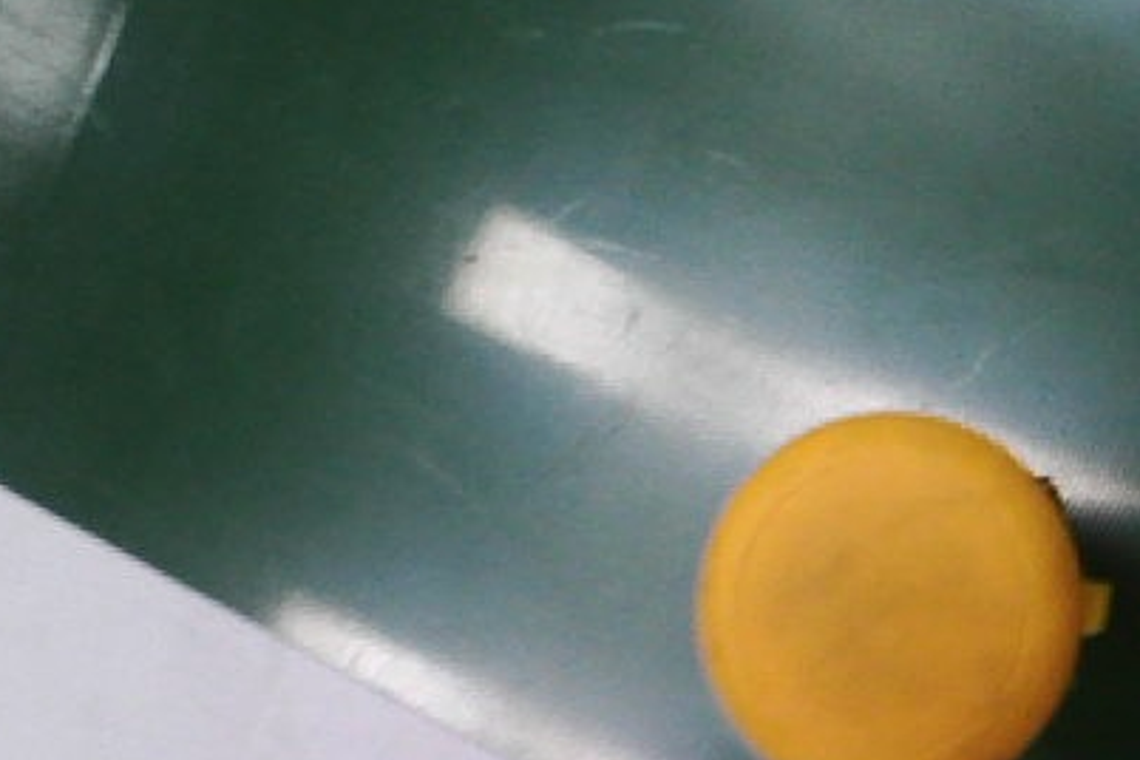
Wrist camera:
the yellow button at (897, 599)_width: 0.035 metres
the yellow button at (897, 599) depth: 0.122 metres
